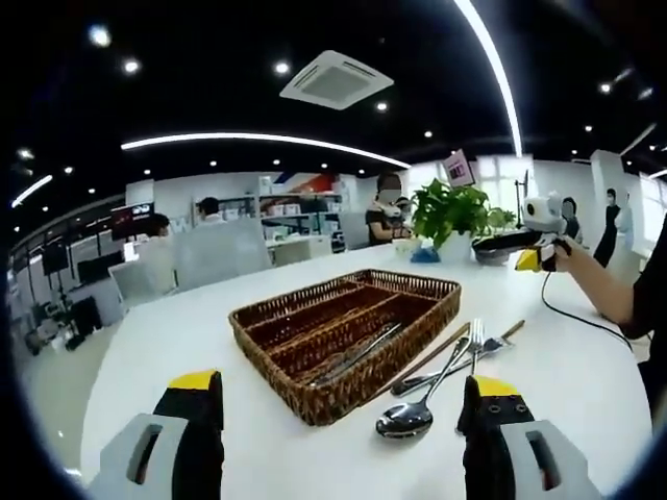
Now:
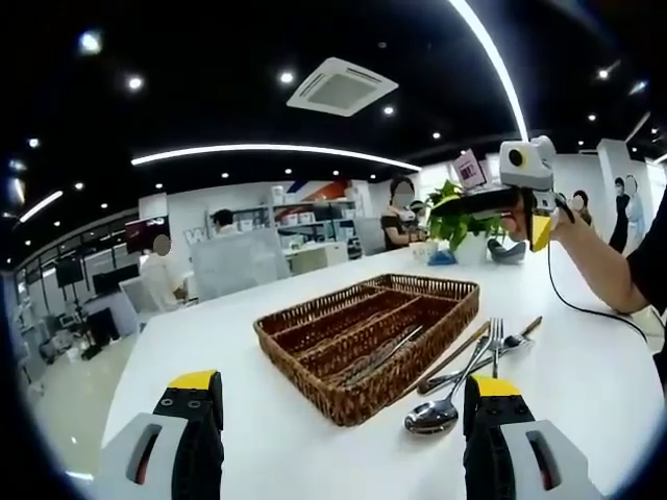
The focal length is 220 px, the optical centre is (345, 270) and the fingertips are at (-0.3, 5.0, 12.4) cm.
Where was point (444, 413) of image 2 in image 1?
[417, 417]
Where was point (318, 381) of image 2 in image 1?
[287, 379]
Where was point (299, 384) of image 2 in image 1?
[271, 381]
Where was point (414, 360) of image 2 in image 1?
[388, 360]
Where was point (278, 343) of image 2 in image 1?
[251, 336]
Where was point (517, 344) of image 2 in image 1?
[497, 347]
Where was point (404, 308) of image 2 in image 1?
[382, 305]
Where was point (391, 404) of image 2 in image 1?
[363, 405]
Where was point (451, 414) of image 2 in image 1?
[425, 418]
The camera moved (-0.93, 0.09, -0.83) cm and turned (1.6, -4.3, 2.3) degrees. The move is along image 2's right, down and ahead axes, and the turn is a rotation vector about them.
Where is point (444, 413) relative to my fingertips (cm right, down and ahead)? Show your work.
In image 1: (417, 417)
Lens distortion: too large to triangulate
Depth by eye ≈ 14.5 cm
Right of the camera ≈ 8.4 cm
Down from the camera ≈ 12.1 cm
From the fingertips = (right, down, depth) - fingertips = (8.4, 12.1, 14.5) - (-0.3, 5.0, 12.4) = (8.7, 7.1, 2.1) cm
If I closed now, would that point be between the fingertips? no
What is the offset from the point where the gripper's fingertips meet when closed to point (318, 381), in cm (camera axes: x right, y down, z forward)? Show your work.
In image 1: (287, 379)
Lens distortion: too large to triangulate
Depth by eye ≈ 18.1 cm
Right of the camera ≈ -2.5 cm
Down from the camera ≈ 10.1 cm
From the fingertips = (right, down, depth) - fingertips = (-2.5, 10.1, 18.1) - (-0.3, 5.0, 12.4) = (-2.2, 5.1, 5.7) cm
If I closed now, would that point be between the fingertips? no
